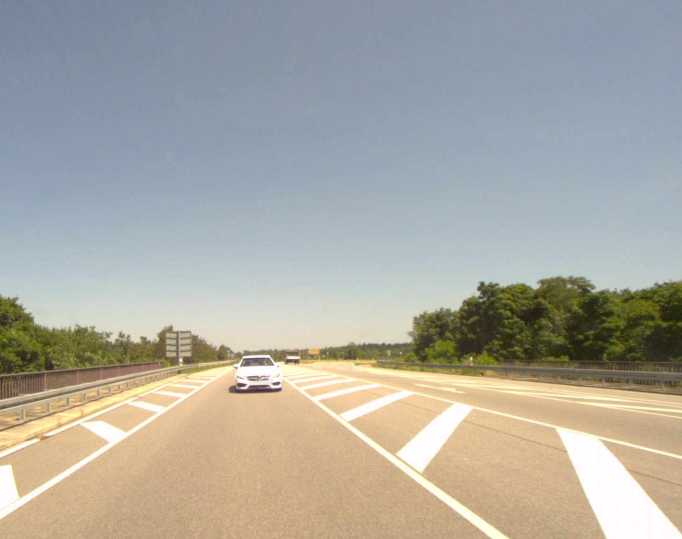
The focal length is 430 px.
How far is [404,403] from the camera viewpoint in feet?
42.4

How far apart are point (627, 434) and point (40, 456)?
35.4ft

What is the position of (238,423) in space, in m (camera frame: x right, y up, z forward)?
(-2.40, -3.56, 9.35)

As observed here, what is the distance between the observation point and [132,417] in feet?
33.2

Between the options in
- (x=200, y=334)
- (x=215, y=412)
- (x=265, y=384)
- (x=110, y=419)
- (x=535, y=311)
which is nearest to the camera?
(x=110, y=419)

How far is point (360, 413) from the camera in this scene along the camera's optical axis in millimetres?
10902

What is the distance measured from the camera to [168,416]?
33.8ft

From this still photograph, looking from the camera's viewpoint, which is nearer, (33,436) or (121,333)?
(33,436)

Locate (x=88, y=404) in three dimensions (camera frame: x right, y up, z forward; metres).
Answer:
(-8.11, -4.19, 11.96)

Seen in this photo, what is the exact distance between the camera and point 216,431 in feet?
27.3

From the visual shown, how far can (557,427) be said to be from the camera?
9.52m

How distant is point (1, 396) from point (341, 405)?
9.10 metres

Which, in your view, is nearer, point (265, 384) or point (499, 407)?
point (499, 407)

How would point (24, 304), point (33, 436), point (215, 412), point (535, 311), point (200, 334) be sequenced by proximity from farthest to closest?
point (200, 334)
point (535, 311)
point (24, 304)
point (215, 412)
point (33, 436)

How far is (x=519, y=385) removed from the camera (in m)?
21.7

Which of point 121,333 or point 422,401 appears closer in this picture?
point 422,401

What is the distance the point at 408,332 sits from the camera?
79407 mm

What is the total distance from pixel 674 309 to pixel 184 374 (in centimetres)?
4558

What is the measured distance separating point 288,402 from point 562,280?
3751cm

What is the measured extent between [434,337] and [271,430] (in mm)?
51845

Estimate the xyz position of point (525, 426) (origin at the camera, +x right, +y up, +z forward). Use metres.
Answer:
(3.76, -3.31, 9.47)

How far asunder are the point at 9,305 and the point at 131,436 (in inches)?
1377

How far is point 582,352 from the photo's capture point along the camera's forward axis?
34.2 metres
